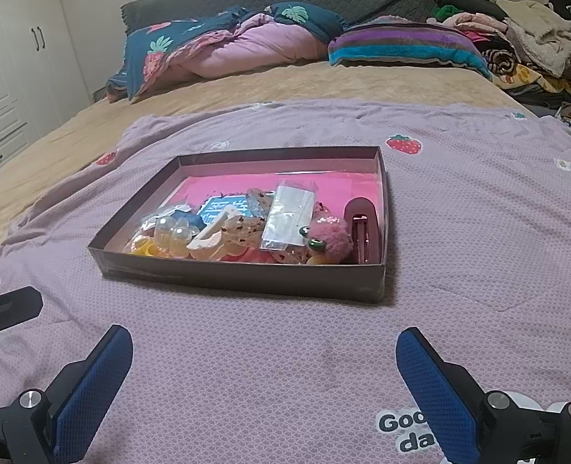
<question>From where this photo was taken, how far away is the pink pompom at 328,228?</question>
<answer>Around 26.1cm.</answer>
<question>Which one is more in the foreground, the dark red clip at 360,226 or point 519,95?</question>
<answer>The dark red clip at 360,226.</answer>
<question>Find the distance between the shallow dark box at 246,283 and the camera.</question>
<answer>Around 27.4cm.</answer>
